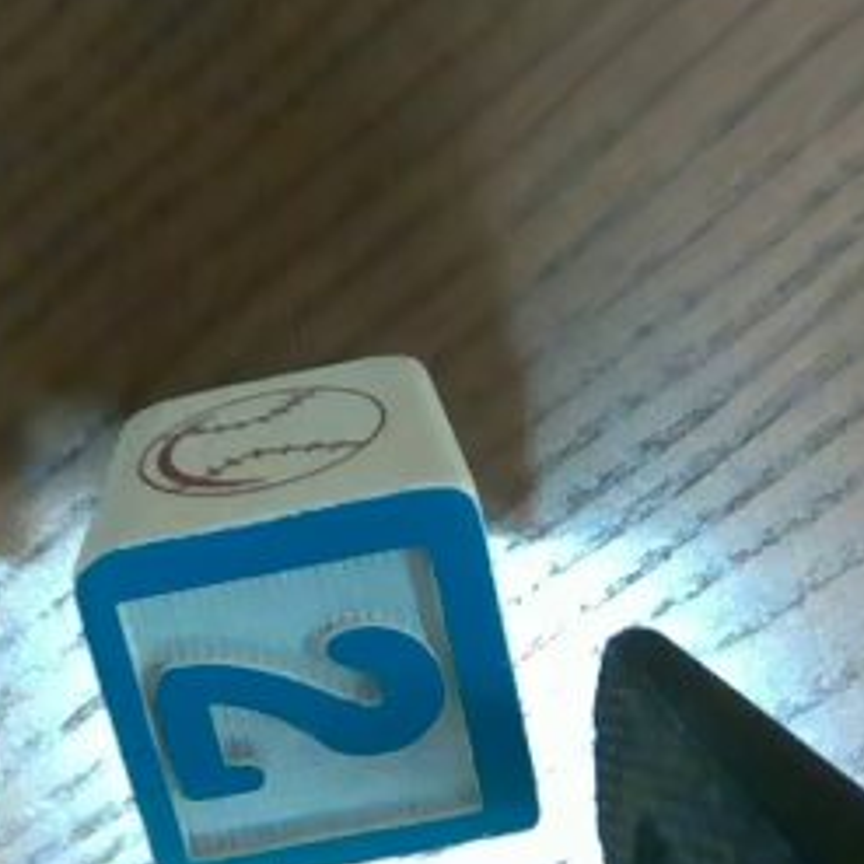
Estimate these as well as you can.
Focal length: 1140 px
In the real world, how wide is the block?
=> 0.03 m.
